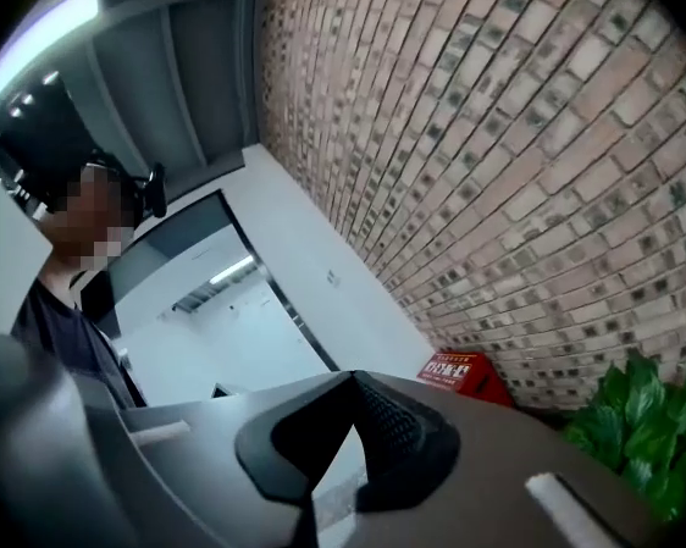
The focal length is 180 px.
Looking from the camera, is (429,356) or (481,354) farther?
(429,356)

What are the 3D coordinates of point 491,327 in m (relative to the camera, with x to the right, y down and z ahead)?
(0.580, 0.208, 0.581)

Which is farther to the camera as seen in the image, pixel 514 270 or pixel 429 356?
pixel 429 356

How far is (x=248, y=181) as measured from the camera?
1494mm

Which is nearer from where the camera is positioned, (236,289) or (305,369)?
(305,369)

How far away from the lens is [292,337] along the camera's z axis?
3845 millimetres

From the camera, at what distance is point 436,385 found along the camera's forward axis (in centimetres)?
68.8

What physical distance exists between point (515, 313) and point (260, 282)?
4.52m

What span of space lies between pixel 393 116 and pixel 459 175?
11.31 inches

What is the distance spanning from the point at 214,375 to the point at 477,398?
4.19 m

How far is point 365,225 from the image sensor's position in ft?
3.06

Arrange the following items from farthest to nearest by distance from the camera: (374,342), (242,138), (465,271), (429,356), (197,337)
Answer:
(197,337) → (242,138) → (374,342) → (429,356) → (465,271)

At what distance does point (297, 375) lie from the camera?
11.640 ft

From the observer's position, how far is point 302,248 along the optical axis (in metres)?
1.29

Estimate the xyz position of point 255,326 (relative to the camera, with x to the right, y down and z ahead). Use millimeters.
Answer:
(-1932, 1139, 3807)

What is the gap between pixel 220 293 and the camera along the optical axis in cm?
394.7

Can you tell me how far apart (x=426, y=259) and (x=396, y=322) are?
1.611 feet

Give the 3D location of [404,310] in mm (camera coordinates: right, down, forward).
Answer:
(367, 218, 1051)

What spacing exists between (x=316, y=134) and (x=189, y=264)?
84.23 inches

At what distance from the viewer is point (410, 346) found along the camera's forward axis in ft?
3.31

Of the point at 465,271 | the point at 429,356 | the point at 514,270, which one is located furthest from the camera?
the point at 429,356

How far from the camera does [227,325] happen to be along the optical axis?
371.4 cm

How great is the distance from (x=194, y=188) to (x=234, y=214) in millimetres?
609
